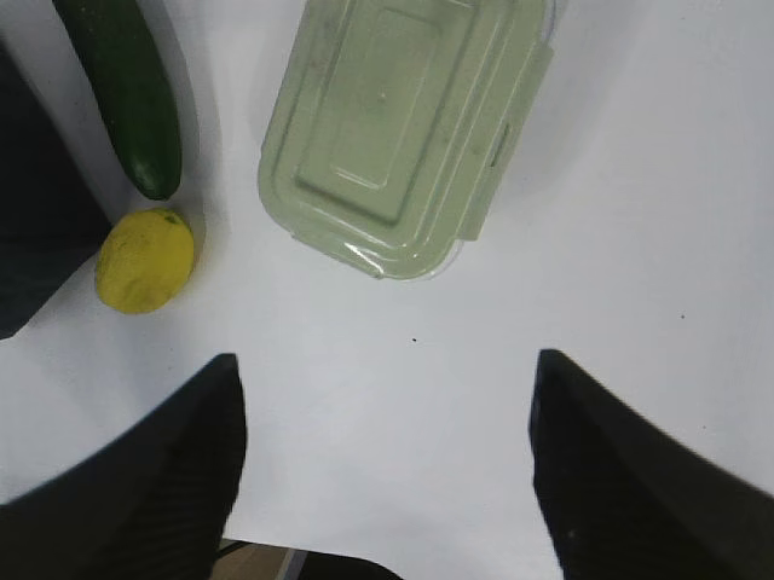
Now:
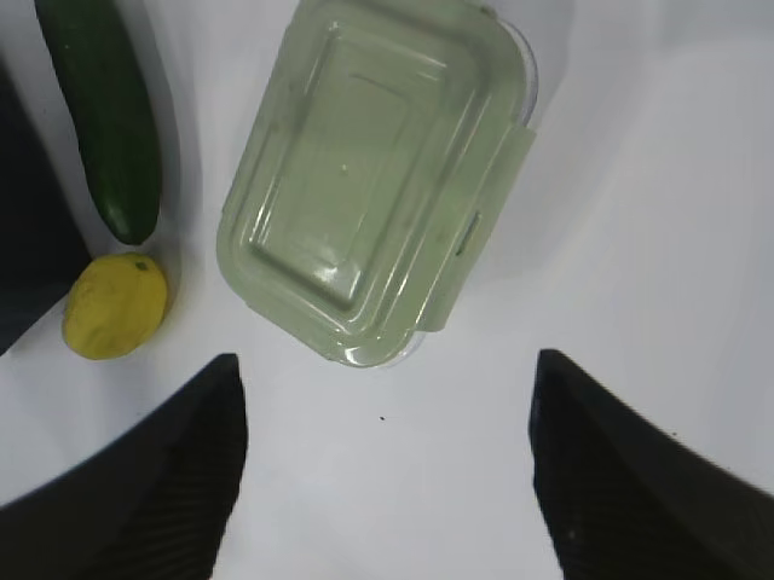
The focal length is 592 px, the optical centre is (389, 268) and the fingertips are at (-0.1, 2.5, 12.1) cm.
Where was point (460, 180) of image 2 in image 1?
[493, 96]
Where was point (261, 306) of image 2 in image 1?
[305, 234]
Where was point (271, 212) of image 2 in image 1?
[313, 142]
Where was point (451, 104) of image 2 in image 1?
[481, 26]
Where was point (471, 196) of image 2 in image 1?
[502, 110]
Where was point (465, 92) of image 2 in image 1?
[493, 12]
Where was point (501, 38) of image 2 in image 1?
out of view
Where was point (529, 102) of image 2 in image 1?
[549, 21]
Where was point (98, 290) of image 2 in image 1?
[131, 243]
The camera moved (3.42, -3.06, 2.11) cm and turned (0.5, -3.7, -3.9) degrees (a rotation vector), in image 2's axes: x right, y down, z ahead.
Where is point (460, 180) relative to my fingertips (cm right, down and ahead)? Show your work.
In image 1: (493, 96)
Lens distortion: small
With the camera's turn undone = (493, 96) rotated by (-0.5, 3.7, 3.9) degrees = (544, 108)
Parallax in x = 544 - 460 = 84 px
Pixels from centre = 544 - 389 = 155 px
Depth = (focal length * move right - pixels from centre * move ahead) / parallax = (592 * 3.42 - 155 * 2.11) / 84 = (2024.64 - 327.05) / 84 = 1697.59 / 84 = 20.2 cm
Right of the camera = (x - centre x) * depth / focal length = (460 - 389) * 20.2 / 592 = 2.4 cm
Down from the camera = (y - centre y) * depth / focal length = (180 - 268) * 20.2 / 592 = -3.0 cm
Offset = (right, down, depth) - fingertips = (2.4, -3.0, 20.2) - (-0.1, 2.5, 12.1) = (2.5, -5.5, 8.1) cm
If I closed now, would that point be between the fingertips? no
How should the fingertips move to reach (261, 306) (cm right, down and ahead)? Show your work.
In image 1: (305, 234)
Lens distortion: small
With the camera's turn undone = (305, 234) rotated by (-0.5, 3.7, 3.9) degrees = (346, 235)
Parallax in x = 346 - 261 = 85 px
Pixels from centre = 346 - 389 = -43 px
Depth = (focal length * move right - pixels from centre * move ahead) / parallax = (592 * 3.42 - (-43) * 2.11) / 85 = (2024.64 - (-90.73)) / 85 = 2115.37 / 85 = 24.9 cm
Right of the camera = (x - centre x) * depth / focal length = (261 - 389) * 24.9 / 592 = -5.4 cm
Down from the camera = (y - centre y) * depth / focal length = (306 - 268) * 24.9 / 592 = 1.6 cm
Offset = (right, down, depth) - fingertips = (-5.4, 1.6, 24.9) - (-0.1, 2.5, 12.1) = (-5.3, -0.9, 12.8) cm
If I closed now, would that point be between the fingertips? no
